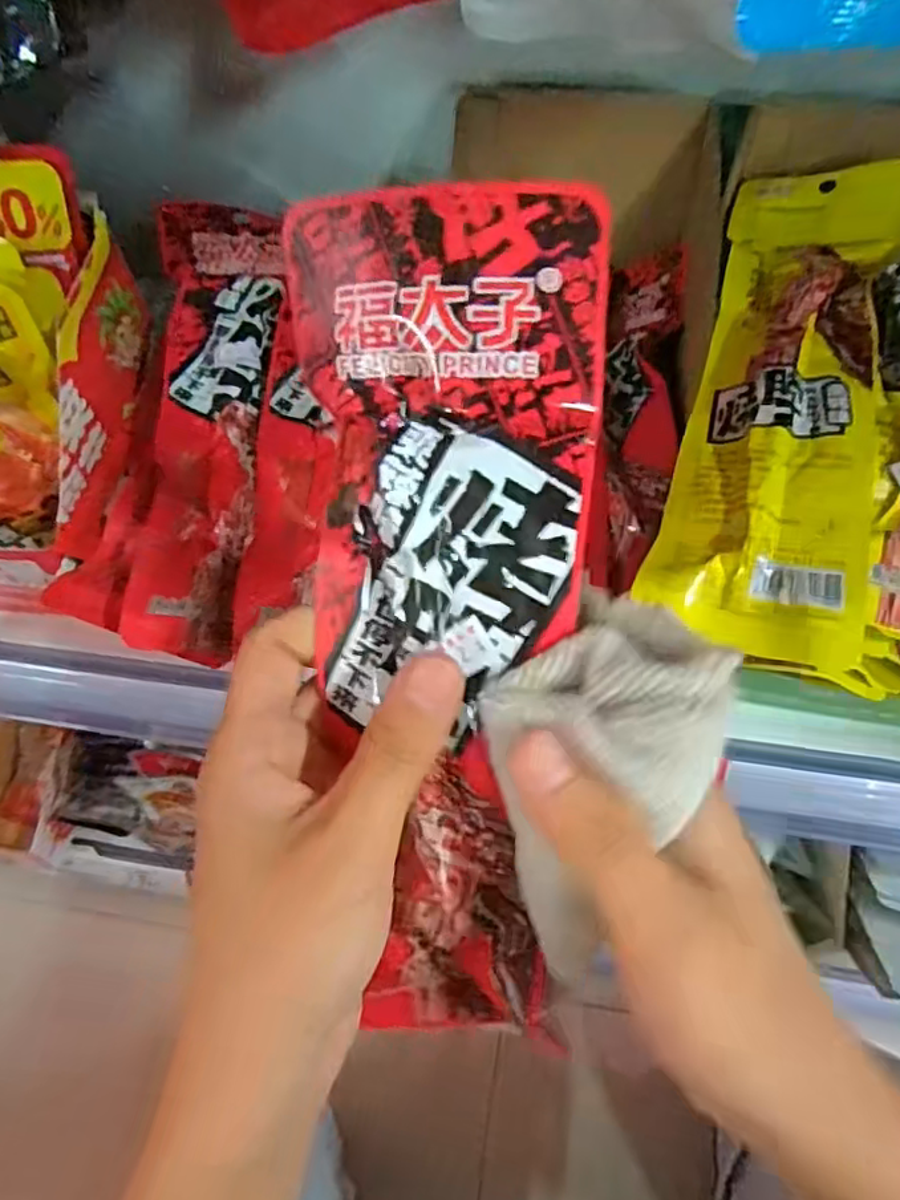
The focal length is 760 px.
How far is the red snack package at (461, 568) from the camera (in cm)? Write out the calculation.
Edge pixels: (440, 181), (440, 1029)
Physical span ≈ 22.9 cm
Span in pixels = 1029 - 181 = 848 px
Distance = focal length · physical span / span in pixels = 760 · 22.9 / 848 = 20.5 cm
